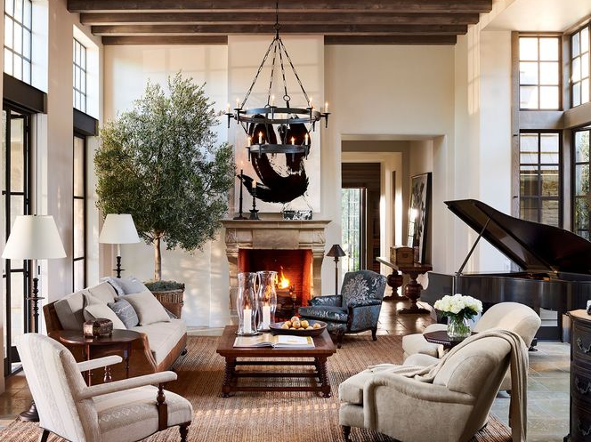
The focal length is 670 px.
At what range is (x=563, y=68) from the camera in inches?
322

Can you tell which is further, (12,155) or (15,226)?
(12,155)

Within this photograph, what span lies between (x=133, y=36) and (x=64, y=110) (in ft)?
7.01

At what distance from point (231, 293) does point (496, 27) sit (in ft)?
15.6

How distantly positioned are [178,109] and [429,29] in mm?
3449

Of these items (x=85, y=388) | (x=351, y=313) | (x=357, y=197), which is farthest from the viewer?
(x=357, y=197)

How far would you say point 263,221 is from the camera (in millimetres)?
8725

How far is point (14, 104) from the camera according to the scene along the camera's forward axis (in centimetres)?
619

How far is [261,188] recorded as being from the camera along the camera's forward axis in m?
8.93

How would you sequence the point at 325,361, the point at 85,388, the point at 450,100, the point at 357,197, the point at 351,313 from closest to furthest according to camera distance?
the point at 85,388 < the point at 325,361 < the point at 351,313 < the point at 450,100 < the point at 357,197

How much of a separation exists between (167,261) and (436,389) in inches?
229

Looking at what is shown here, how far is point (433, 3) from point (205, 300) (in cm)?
487

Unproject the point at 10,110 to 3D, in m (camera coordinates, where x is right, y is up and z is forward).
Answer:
(-2.67, 1.03, 6.21)

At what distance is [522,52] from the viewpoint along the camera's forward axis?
830 cm

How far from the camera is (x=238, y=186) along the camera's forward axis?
8.96 meters

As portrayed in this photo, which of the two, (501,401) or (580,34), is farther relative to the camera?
(580,34)

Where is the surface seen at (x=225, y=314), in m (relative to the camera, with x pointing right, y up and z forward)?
(-0.97, -1.29, 9.22)

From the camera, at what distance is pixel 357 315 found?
760cm

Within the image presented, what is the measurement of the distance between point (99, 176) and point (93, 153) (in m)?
0.67

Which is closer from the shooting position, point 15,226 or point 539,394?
point 15,226

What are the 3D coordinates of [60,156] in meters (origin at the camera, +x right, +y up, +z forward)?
(-2.57, 0.71, 7.25)

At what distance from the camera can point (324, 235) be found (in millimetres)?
8862

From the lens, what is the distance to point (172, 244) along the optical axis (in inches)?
334
